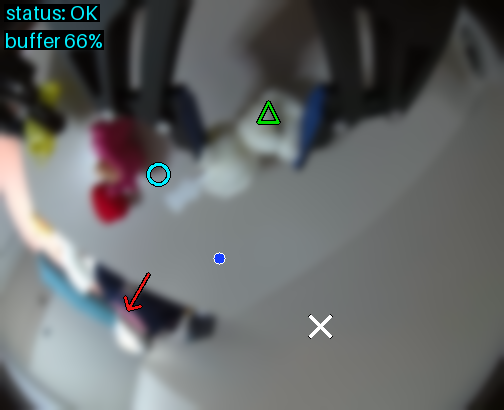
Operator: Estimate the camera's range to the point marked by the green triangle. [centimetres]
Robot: 8.8 centimeters
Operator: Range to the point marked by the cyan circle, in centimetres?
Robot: 16.2 centimeters
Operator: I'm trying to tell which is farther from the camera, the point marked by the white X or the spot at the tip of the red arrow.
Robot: the spot at the tip of the red arrow
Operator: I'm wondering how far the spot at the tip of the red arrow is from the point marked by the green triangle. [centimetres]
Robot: 62.2 centimeters
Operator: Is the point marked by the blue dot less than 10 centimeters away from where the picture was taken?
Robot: no
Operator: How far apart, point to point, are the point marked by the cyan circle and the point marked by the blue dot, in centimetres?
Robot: 12.3 centimeters
